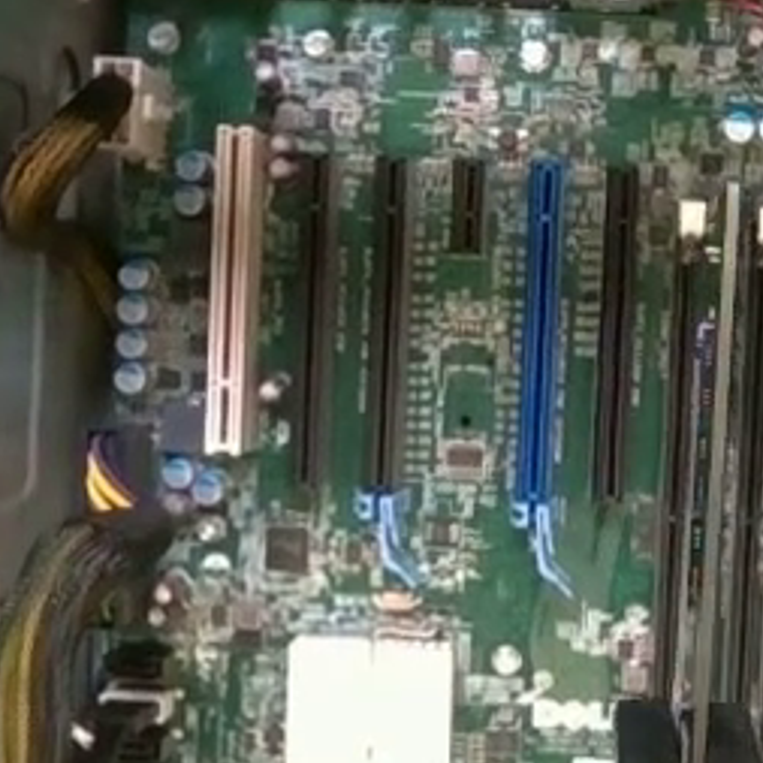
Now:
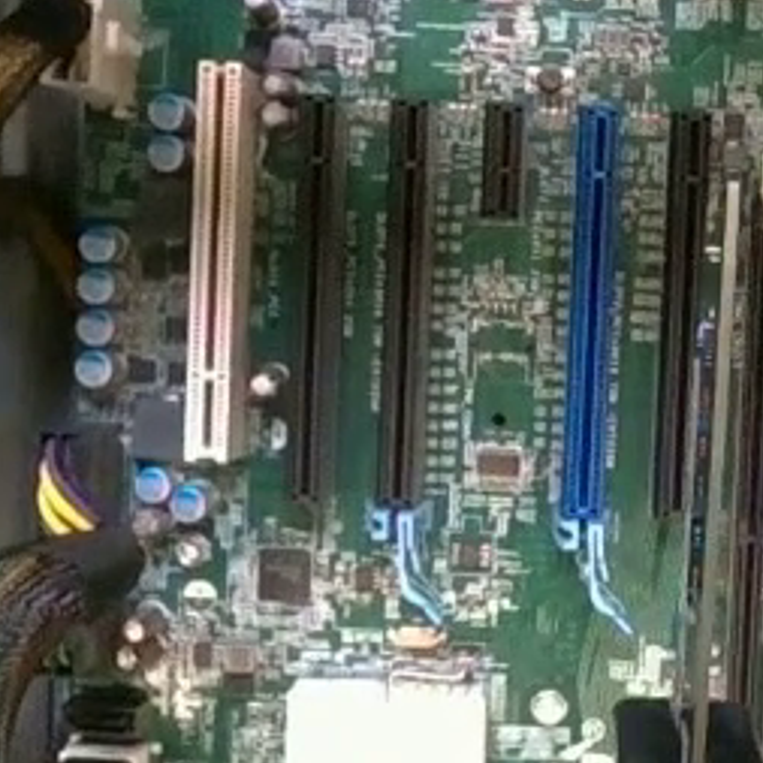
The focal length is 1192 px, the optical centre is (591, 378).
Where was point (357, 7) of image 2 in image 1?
[348, 78]
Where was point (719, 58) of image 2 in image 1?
[647, 121]
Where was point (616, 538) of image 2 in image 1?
[562, 520]
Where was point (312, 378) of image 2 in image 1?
[310, 385]
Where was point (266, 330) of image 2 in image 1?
[272, 345]
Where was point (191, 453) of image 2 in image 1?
[210, 448]
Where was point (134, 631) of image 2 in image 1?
[162, 595]
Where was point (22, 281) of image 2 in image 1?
[72, 305]
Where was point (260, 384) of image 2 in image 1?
[267, 390]
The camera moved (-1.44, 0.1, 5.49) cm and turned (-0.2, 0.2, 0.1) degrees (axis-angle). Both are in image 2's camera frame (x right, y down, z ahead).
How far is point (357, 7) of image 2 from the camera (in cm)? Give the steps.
Match in image 1: (348, 78)
Lens distortion: small
Without the rotation = (348, 78) rotated by (0.2, -0.2, -0.1) degrees = (343, 74)
Shift in y = 74 - 7 = 67 px
Pixels from centre = 74 - 378 = -304 px
Depth = (focal length * move down - pixels from centre * move ahead) / shift = (1192 * 0.1 - (-304) * 5.49) / 67 = (119.2 - (-1668.96)) / 67 = 1788.16 / 67 = 26.7 cm
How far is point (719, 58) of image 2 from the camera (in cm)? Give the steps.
Match in image 1: (647, 121)
Lens distortion: small
Without the rotation = (647, 121) rotated by (0.2, -0.2, -0.1) degrees = (642, 117)
Shift in x = 642 - 719 = -77 px
Pixels from centre = 642 - 591 = 51 px
Depth = (focal length * move right - pixels from centre * move ahead) / shift = (1192 * (-1.44) - 51 * 5.49) / (-77) = (-1716.48 - 279.99) / (-77) = -1996.47 / (-77) = 25.9 cm
